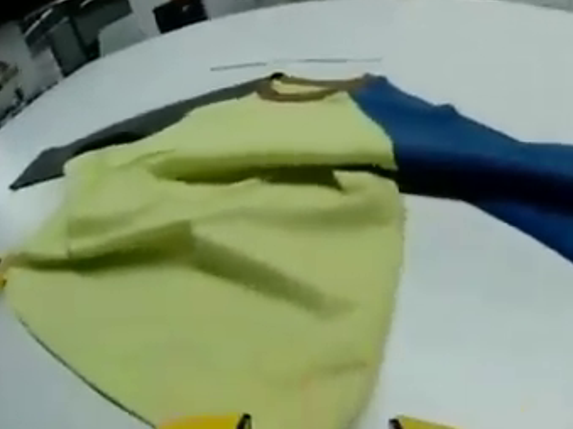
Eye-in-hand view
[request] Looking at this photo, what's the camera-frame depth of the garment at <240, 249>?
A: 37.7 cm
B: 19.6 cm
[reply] B
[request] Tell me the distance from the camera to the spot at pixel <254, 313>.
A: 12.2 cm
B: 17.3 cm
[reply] B
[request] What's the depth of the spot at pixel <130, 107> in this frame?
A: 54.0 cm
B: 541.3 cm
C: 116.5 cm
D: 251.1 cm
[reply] A
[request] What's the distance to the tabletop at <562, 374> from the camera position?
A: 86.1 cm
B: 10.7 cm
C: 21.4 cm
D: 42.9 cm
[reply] B
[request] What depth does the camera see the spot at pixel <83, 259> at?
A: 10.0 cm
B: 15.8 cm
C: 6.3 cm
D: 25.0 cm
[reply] D
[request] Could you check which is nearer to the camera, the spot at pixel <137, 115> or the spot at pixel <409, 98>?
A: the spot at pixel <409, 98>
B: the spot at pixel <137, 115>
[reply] A
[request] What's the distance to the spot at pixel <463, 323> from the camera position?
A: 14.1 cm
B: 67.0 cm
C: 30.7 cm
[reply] A
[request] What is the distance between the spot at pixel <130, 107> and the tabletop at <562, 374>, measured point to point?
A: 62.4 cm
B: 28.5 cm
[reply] A
